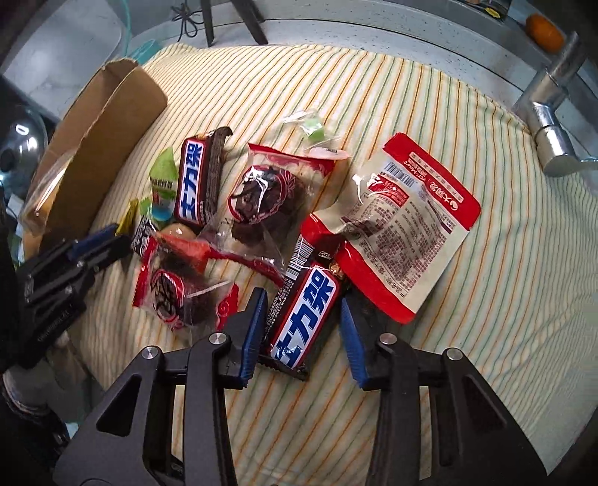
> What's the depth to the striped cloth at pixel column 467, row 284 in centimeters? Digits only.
11.1
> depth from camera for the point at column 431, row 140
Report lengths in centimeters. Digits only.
13.2
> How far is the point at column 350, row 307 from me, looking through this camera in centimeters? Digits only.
10.1
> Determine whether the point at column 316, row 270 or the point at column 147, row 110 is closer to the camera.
point at column 316, row 270
